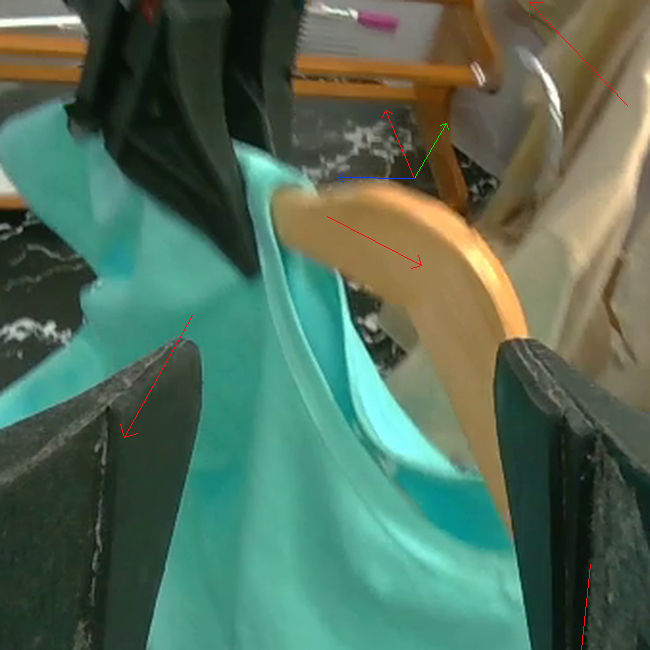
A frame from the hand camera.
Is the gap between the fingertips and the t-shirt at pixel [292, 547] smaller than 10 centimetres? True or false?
False

